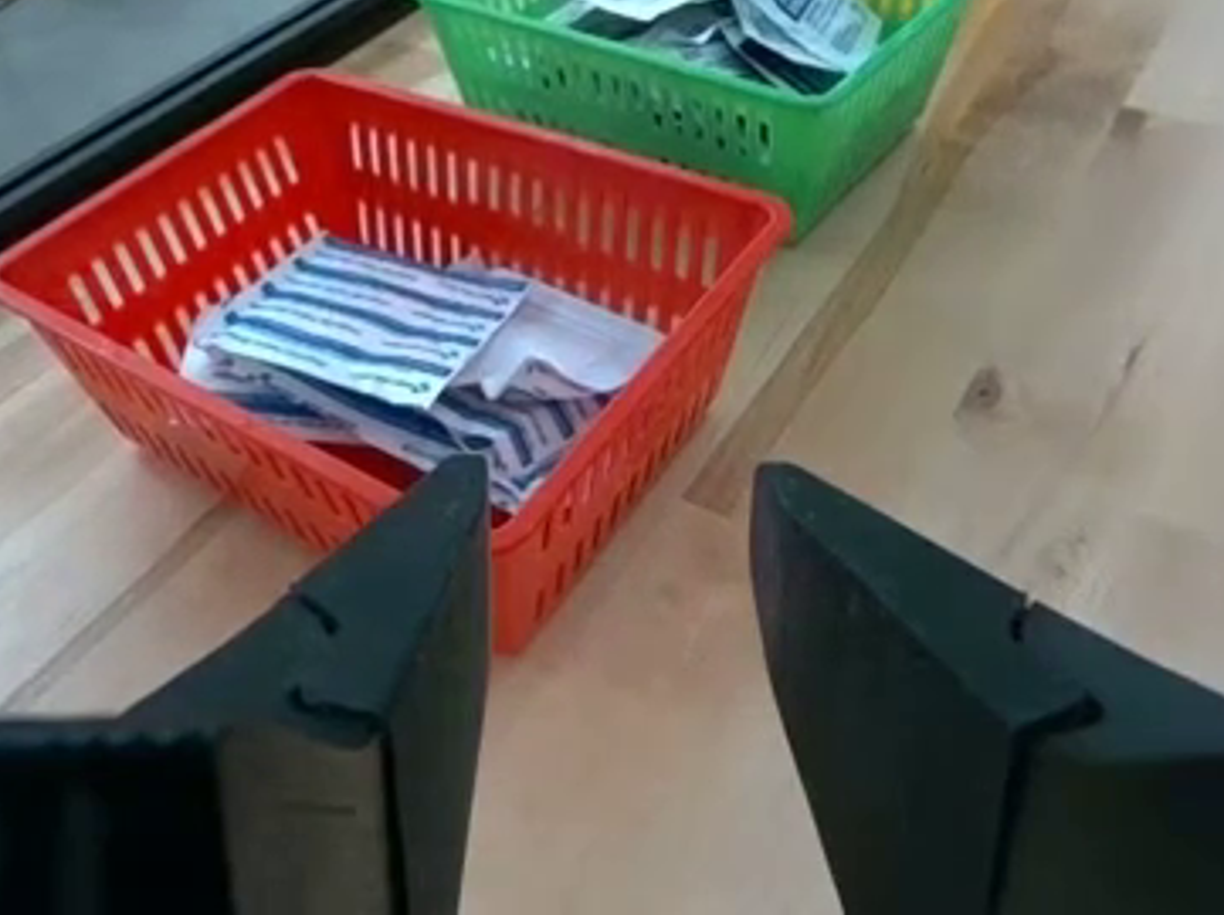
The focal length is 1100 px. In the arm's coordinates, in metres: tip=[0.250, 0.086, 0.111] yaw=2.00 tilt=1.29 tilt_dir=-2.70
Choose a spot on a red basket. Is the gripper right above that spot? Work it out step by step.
Red basket: at (378, 167)
Where the gripper would land: below the picture
Gap right in the picture ≈ -0.057 m
Gap up in the picture ≈ 0.199 m
Picture right, in the arm's axes = (cos(yaw), sin(yaw)) = (cos(2.00), sin(2.00)) = (-0.416, 0.909)
Picture up, in the arm's axes = (-sin(yaw), cos(yaw)) = (-0.909, -0.416)
Move = gap right * picture right + gap up * picture up = -0.057 * (-0.416, 0.909) + 0.199 * (-0.909, -0.416) = (-0.157, -0.135) m
New position = tip + move = (0.250, 0.086) + (-0.157, -0.135) = (0.093, -0.049) m
Length of the move = sqrt((-0.157)^2 + (-0.135)^2) = 0.207 m
Lined up (within 0.02 m)? 0.207 >= 0.02, so no
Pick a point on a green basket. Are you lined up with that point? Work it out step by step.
Green basket: at (784, 140)
Where the gripper would land: below the picture
Gap right in the picture ≈ 0.057 m
Gap up in the picture ≈ 0.194 m
Picture right, in the arm's axes = (cos(yaw), sin(yaw)) = (cos(2.00), sin(2.00)) = (-0.416, 0.909)
Picture up, in the arm's axes = (-sin(yaw), cos(yaw)) = (-0.909, -0.416)
Move = gap right * picture right + gap up * picture up = 0.057 * (-0.416, 0.909) + 0.194 * (-0.909, -0.416) = (-0.200, -0.029) m
New position = tip + move = (0.250, 0.086) + (-0.200, -0.029) = (0.050, 0.057) m
Length of the move = sqrt((-0.200)^2 + (-0.029)^2) = 0.202 m
Lined up (within 0.02 m)? 0.202 >= 0.02, so no
